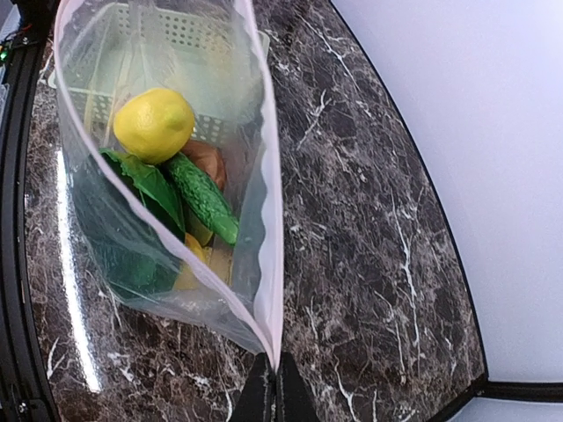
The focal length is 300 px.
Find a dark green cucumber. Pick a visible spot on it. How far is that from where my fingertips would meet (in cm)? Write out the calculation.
Where the fingertips would meet: pixel (274, 364), depth ≈ 9.4 cm
Dark green cucumber: pixel (198, 189), depth ≈ 21.7 cm
Forward = object depth - fingertip depth = 21.7 - 9.4 = 12.3 cm
Right of the fingertips ≈ -5.6 cm
Down from the fingertips ≈ -6.8 cm
Total distance = sqrt(forward^2 + right^2 + down^2) = sqrt(12.3^2 + (-5.6)^2 + (-6.8)^2) = 15.1 cm
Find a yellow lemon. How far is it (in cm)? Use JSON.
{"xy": [153, 125], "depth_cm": 20.7}
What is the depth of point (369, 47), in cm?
65.9
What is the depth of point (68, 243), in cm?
32.5
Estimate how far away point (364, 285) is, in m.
0.434
